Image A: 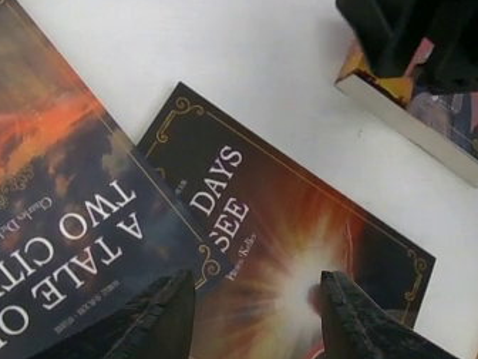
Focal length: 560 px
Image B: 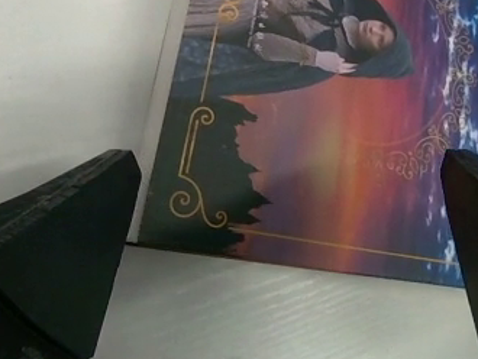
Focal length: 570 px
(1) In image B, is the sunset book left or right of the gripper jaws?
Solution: Right.
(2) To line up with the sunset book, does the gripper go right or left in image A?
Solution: Left.
